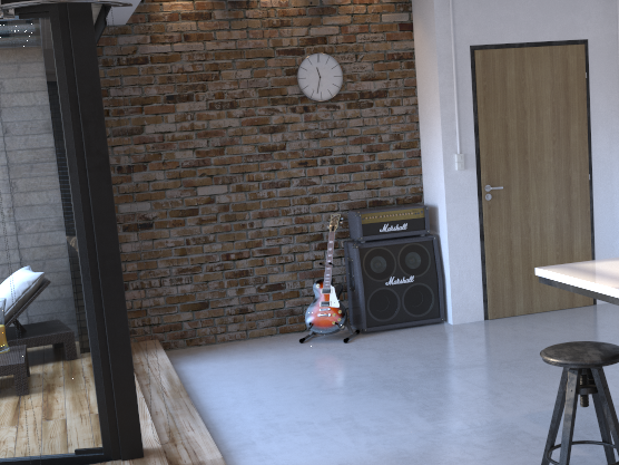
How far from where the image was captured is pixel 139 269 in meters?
7.51

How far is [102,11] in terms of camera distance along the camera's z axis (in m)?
4.52

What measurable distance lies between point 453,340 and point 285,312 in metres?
1.42

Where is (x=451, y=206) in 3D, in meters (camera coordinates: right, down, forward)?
(1.10, -0.20, 7.59)

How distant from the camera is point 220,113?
24.8 ft

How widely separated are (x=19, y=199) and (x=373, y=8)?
412 centimetres

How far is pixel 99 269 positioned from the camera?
14.4ft

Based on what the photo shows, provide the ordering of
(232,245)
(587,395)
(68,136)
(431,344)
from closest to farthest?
(587,395) < (68,136) < (431,344) < (232,245)

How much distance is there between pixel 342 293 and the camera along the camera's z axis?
7.92 meters

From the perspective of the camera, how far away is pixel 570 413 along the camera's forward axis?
4001 mm

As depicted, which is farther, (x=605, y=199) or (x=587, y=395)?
(x=605, y=199)

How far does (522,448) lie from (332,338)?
117 inches

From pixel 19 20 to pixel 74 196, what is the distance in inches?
30.3

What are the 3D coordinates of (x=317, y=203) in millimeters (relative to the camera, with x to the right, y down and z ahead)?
(68, -226, 7805)

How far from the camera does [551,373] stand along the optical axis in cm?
605

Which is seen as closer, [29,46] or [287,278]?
[29,46]

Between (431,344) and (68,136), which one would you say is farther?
(431,344)

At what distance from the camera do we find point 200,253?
7613mm

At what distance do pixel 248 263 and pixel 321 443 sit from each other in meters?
2.80

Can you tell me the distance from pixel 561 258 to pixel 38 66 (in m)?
4.83

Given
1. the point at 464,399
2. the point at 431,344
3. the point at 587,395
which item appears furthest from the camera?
the point at 431,344

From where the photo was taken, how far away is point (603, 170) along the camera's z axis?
790cm

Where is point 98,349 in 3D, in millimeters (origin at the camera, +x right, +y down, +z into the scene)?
(-943, 525, 4457)
